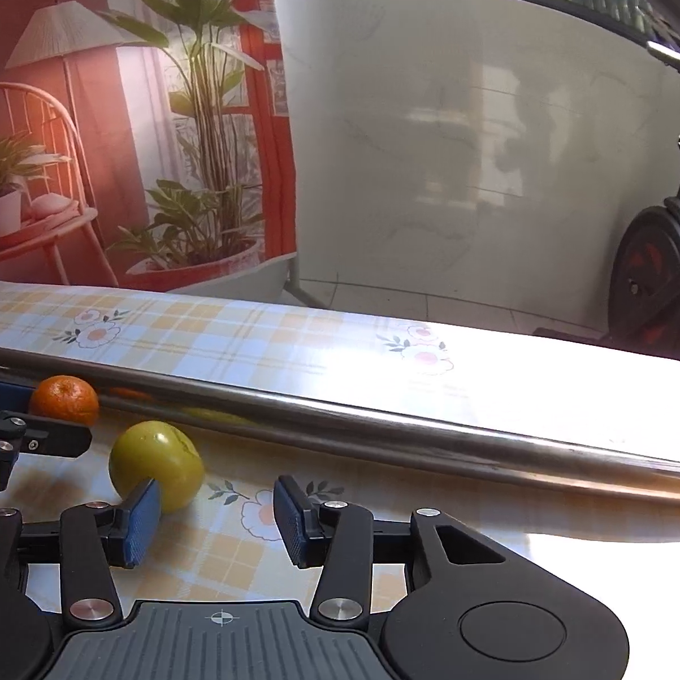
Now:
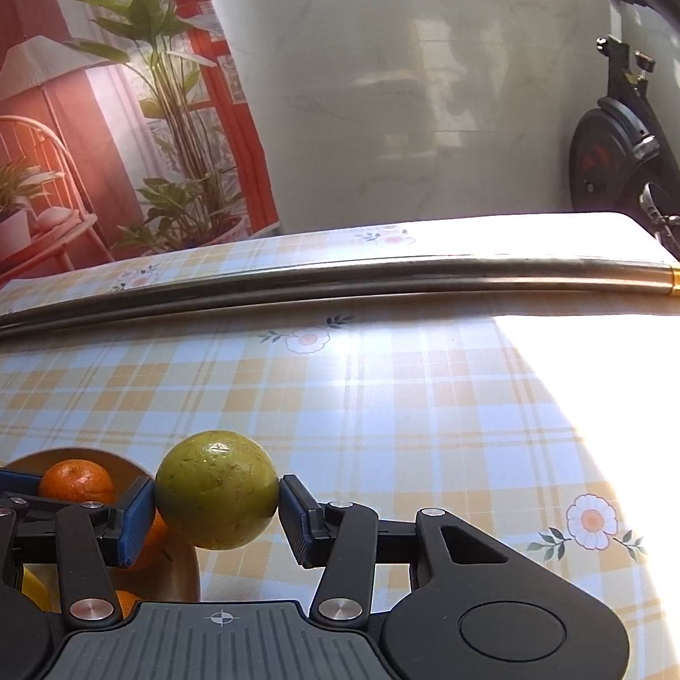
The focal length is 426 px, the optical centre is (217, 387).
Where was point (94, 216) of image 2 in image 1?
[94, 211]
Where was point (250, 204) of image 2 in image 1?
[269, 229]
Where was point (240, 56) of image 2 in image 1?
[293, 64]
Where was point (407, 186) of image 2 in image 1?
[441, 241]
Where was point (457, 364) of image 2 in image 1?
hidden
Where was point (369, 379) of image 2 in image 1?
hidden
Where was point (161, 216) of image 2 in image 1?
[168, 224]
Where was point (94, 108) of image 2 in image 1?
[117, 92]
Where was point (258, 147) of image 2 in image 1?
[290, 168]
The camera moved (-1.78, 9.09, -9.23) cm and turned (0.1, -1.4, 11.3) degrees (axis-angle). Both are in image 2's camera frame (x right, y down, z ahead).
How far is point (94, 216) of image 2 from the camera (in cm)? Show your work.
In image 1: (94, 211)
Lens distortion: too large to triangulate
Depth by eye: about 93.5 cm
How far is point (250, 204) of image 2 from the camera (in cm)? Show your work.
In image 1: (269, 229)
Lens distortion: too large to triangulate
Depth by eye: about 110.7 cm
